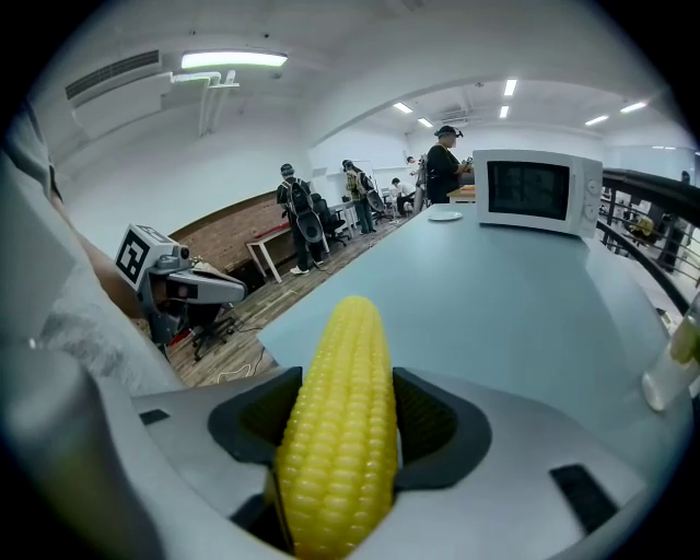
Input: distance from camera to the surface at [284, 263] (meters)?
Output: It's about 3.27 m away.
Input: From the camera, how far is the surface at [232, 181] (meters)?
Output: It's roughly 2.10 m from the lens.
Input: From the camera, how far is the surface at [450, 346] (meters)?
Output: Estimated at 0.18 m.
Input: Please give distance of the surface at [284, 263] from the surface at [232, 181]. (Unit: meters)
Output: Somewhere around 1.81 m.
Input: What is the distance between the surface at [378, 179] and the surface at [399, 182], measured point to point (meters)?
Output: Close to 1.13 m.
